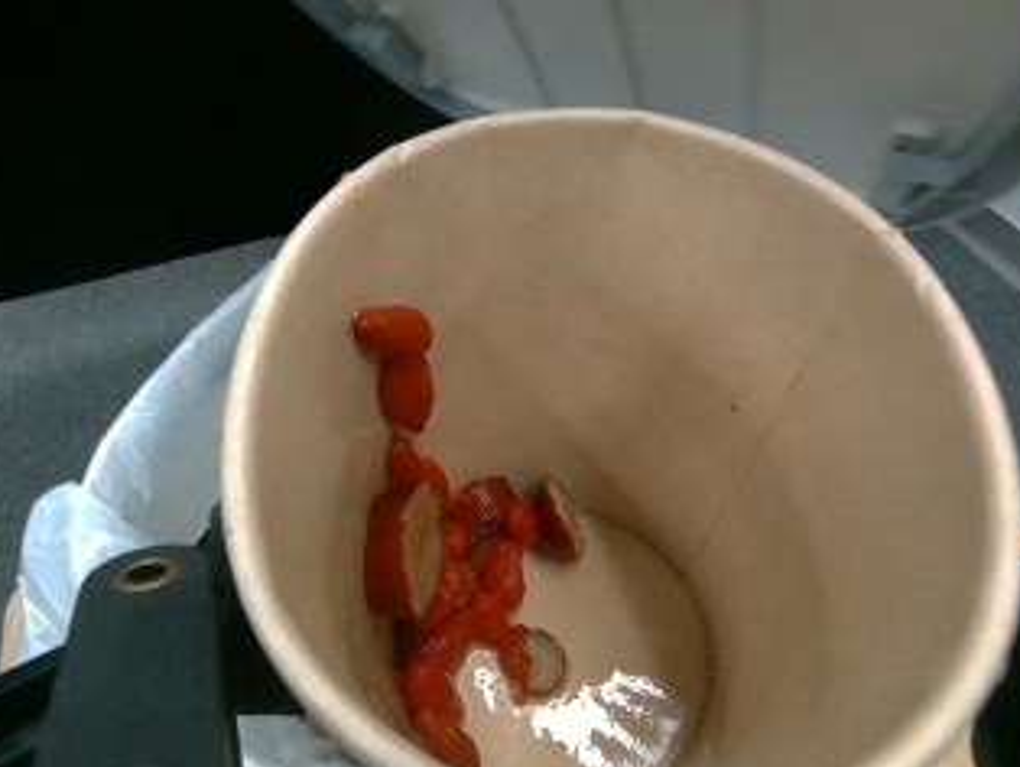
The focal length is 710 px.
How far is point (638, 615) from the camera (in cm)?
15.5
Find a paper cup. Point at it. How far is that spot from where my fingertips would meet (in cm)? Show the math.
Where the fingertips would meet: pixel (564, 430), depth ≈ 11.2 cm
Paper cup: pixel (709, 359), depth ≈ 11.9 cm
Ahead = object depth - fingertip depth = 11.9 - 11.2 = 0.7 cm
Right of the fingertips ≈ 2.5 cm
Down from the fingertips ≈ -1.2 cm
Total distance = √(ahead² + right² + down²) = √(0.7² + 2.5² + (-1.2)²) = 2.9 cm
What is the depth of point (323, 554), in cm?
8.4
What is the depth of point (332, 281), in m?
0.083
